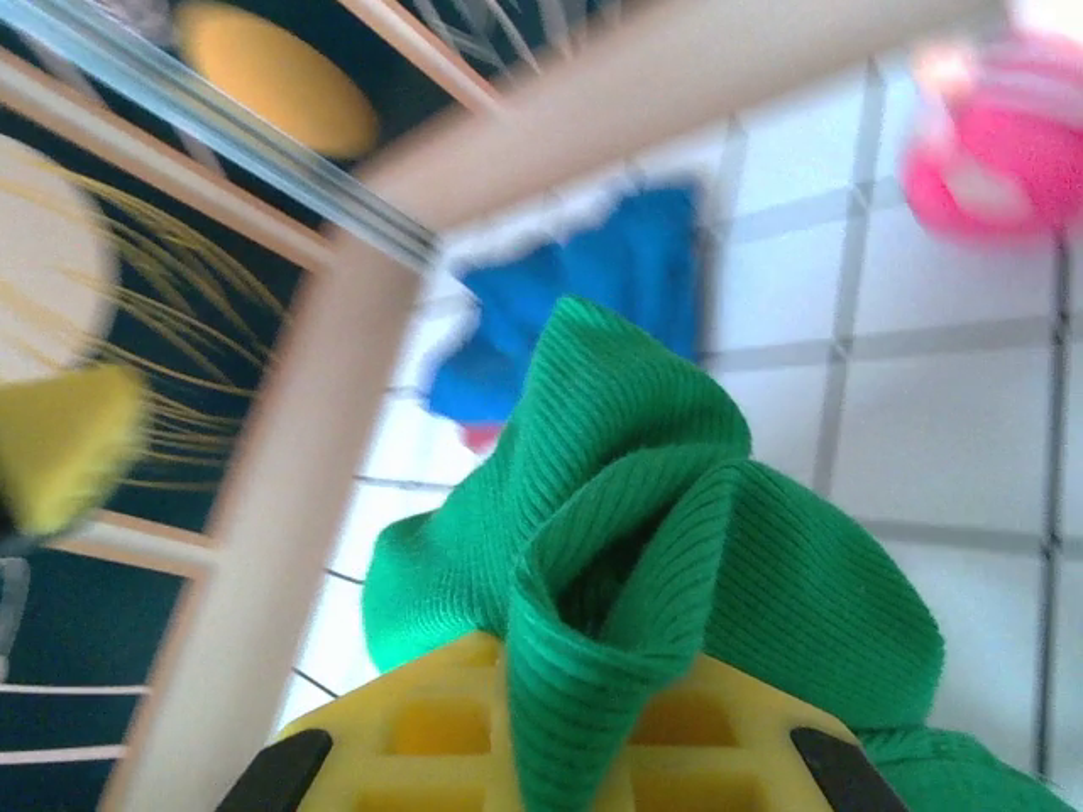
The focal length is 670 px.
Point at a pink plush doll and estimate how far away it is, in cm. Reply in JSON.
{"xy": [994, 156], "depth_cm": 27.9}
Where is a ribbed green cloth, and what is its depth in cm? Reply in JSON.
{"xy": [621, 542], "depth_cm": 8.6}
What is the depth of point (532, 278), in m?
0.492
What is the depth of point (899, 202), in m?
0.377
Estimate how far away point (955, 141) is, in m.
0.290
